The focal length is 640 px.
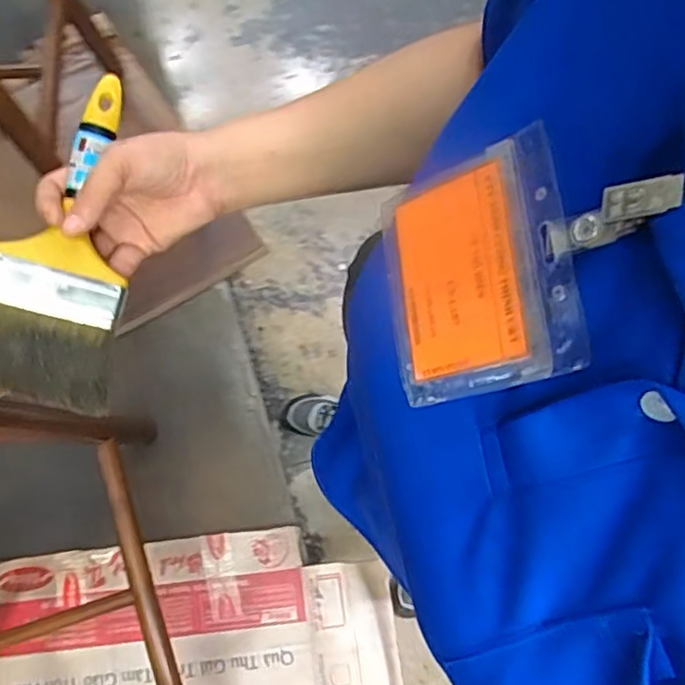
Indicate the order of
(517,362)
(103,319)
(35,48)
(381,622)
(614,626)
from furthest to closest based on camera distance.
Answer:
1. (35,48)
2. (381,622)
3. (103,319)
4. (517,362)
5. (614,626)

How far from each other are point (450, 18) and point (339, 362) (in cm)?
91.2

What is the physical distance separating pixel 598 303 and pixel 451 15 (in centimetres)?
163.8

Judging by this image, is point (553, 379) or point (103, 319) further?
point (103, 319)

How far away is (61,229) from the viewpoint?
16.75 inches

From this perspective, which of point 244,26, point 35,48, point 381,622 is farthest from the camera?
point 244,26

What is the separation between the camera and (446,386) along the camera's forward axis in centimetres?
27.9

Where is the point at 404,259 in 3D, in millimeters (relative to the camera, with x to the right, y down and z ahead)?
(27, -38, 296)

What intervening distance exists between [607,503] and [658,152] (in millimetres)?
120

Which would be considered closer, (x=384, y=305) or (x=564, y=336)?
(x=564, y=336)

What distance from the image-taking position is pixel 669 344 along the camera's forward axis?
0.716 feet

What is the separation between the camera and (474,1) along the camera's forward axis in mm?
1651

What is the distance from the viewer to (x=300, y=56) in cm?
168.7

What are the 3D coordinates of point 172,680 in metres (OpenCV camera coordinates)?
(-0.206, 0.409, 0.744)

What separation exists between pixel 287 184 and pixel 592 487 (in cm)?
31.9

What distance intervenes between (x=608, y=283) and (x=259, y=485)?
2.852ft

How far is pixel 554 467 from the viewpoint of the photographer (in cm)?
24.4

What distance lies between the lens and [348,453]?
56.4 centimetres

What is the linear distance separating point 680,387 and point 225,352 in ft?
2.975

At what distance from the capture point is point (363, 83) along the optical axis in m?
0.460

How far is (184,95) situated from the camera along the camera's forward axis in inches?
64.72

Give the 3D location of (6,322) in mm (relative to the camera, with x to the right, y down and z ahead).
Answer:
(-228, -13, 411)
